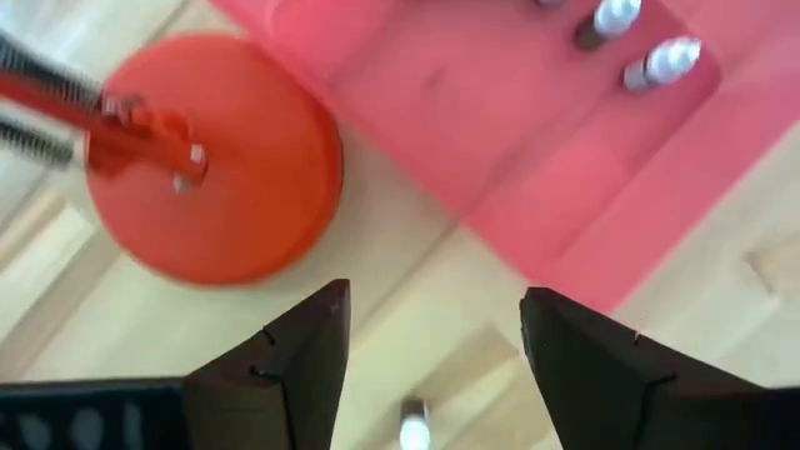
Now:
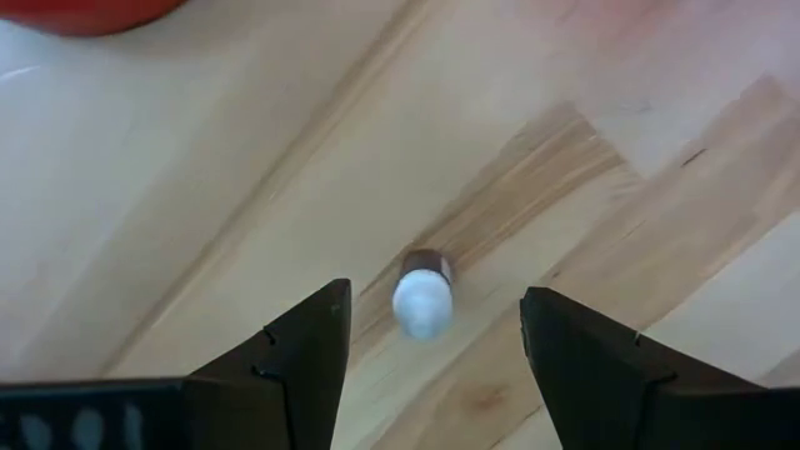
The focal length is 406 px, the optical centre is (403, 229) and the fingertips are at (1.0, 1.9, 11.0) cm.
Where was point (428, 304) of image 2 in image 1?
[418, 437]
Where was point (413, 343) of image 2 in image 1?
out of view
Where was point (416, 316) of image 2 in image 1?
[411, 444]
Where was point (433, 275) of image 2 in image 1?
[419, 420]
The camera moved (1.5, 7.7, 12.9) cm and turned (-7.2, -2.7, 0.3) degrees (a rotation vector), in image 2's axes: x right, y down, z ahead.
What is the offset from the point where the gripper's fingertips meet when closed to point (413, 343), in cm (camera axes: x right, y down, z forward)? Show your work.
Same point in image 1: out of view, so can't triangulate
Depth by eye ≈ 16.1 cm
Right of the camera = (x − centre x) × depth ÷ focal length = (413 − 403) × 16.1 ÷ 406 = 0.4 cm
Down from the camera = (y − centre y) × depth ÷ focal length = (343 − 229) × 16.1 ÷ 406 = 4.5 cm
Offset = (right, down, depth) − fingertips = (0.4, 4.5, 16.1) − (1.0, 1.9, 11.0) = (-0.6, 2.6, 5.1) cm
Is that point where the fingertips would close? no
